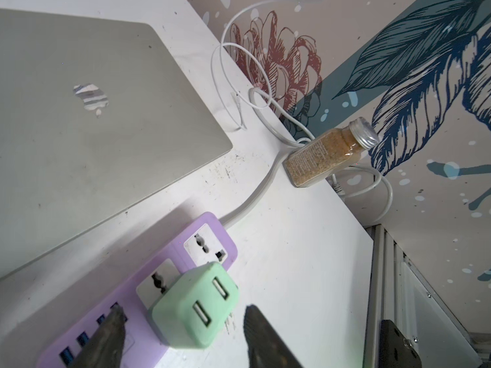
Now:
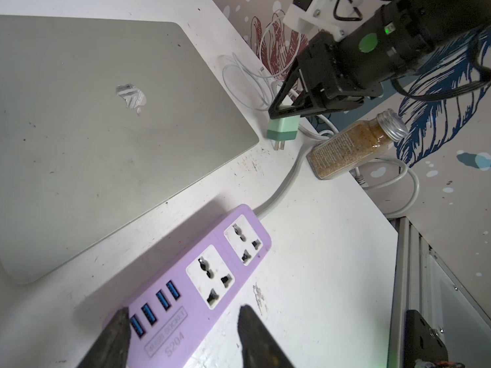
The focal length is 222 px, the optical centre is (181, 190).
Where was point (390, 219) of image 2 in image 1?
[366, 227]
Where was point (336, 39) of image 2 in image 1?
moved
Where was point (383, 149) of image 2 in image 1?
[356, 157]
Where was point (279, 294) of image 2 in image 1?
hidden
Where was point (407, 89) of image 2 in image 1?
[379, 99]
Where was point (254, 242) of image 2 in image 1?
[218, 253]
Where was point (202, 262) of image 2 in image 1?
[157, 278]
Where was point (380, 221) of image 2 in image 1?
[356, 230]
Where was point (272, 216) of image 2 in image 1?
[243, 225]
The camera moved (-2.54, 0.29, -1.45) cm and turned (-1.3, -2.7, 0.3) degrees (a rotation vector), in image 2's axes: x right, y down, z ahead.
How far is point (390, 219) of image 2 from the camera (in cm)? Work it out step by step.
In image 1: (366, 227)
Lens distortion: small
Corrected for the turn = (366, 227) rotated by (1.3, 2.7, -0.3) degrees = (384, 222)
Parallax in x = 384 - 390 = -6 px, too small to triangulate
Estimated depth ≈ 48.6 cm
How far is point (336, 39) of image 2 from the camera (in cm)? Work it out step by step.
In image 1: it moved, so can't triangulate
Estimated depth ≈ 24.3 cm
